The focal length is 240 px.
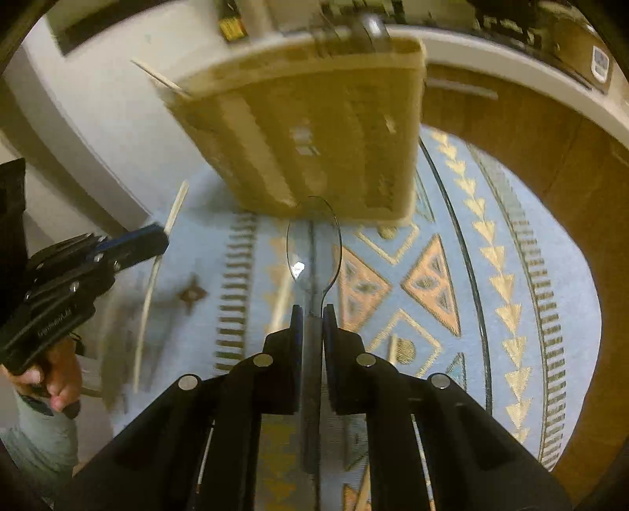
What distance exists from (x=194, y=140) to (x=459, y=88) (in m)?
0.429

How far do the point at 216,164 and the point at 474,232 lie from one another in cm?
24.4

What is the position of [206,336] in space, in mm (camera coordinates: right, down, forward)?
(-98, 73, 197)

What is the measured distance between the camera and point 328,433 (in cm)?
14.0

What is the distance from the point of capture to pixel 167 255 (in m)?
0.259

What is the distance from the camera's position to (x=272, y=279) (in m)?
0.208

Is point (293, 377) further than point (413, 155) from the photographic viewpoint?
No

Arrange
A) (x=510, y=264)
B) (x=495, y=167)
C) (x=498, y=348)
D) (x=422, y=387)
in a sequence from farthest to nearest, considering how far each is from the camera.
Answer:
(x=495, y=167)
(x=510, y=264)
(x=498, y=348)
(x=422, y=387)

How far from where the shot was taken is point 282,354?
0.084 m

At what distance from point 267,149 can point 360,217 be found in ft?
0.326

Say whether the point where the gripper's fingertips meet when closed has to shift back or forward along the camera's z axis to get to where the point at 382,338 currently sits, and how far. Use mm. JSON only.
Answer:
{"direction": "forward", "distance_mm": 36}

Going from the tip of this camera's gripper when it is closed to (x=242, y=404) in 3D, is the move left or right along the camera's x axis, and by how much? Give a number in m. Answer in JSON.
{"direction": "left", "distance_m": 0.022}

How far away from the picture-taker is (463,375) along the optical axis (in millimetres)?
136

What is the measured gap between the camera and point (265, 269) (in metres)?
0.215

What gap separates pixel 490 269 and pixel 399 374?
0.504ft

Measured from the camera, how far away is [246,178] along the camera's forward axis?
206 mm

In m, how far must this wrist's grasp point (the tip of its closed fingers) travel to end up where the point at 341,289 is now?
0.065

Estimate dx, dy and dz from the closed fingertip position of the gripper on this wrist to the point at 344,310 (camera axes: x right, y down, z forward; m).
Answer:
(0.022, 0.005, 0.052)

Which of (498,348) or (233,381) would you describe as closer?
(233,381)

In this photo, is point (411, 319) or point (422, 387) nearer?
point (422, 387)

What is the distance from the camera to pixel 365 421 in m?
0.139

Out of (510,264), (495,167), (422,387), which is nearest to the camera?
(422,387)

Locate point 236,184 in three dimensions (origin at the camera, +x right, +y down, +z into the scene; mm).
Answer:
(-76, -70, 221)

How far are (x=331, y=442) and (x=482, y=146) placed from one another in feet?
1.843

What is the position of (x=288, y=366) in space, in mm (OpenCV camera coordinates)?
(-9, 39, 79)

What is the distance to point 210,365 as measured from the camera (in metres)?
0.184

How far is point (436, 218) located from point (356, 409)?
7.22 inches
